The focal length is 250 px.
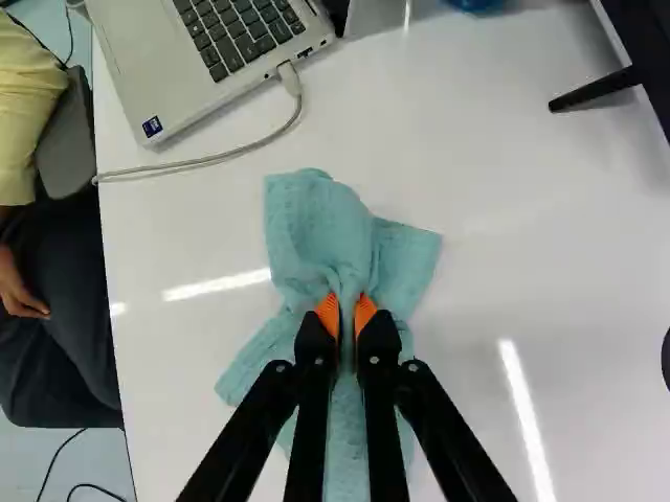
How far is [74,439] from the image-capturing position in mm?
1038

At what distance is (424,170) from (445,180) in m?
0.02

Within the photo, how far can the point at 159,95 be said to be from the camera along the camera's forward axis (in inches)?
9.58

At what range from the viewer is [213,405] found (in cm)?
21.1

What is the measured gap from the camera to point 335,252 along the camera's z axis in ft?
0.55

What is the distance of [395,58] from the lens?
23.9 cm

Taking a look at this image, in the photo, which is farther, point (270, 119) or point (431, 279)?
point (270, 119)

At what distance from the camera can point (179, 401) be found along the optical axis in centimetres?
21.4

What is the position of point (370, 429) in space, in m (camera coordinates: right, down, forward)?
(0.010, 0.065, 0.096)

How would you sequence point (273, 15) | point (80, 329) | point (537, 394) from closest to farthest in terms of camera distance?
point (537, 394) → point (273, 15) → point (80, 329)

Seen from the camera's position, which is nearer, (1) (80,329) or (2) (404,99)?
(2) (404,99)

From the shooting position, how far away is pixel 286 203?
165mm

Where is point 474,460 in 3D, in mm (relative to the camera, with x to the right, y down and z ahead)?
(44, 68, 84)

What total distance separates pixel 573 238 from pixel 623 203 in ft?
0.18

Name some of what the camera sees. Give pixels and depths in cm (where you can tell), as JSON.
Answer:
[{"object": "laptop", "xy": [146, 64], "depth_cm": 25.0}, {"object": "white cable", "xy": [240, 151]}, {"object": "white table", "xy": [470, 260], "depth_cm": 21.0}, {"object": "green towel", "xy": [314, 225], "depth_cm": 16.8}]

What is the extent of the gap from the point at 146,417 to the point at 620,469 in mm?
388

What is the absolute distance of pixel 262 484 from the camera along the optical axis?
0.20 m
